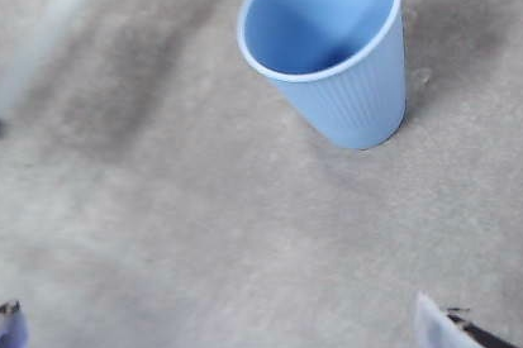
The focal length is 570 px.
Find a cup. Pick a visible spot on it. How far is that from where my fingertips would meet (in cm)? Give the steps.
Where the fingertips would meet: pixel (226, 317), depth ~ 13.4 cm
Cup: pixel (328, 38), depth ~ 35.1 cm
Ahead = object depth - fingertip depth = 35.1 - 13.4 = 21.7 cm
Right of the fingertips ~ 6.3 cm
Down from the fingertips ~ -13.0 cm
Straight-line distance = sqrt(ahead**2 + right**2 + down**2) = sqrt(21.7**2 + 6.3**2 + (-13.0)**2) = 26.1 cm
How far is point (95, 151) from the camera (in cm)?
46.1
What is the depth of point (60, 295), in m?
0.42
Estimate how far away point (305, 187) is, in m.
0.37
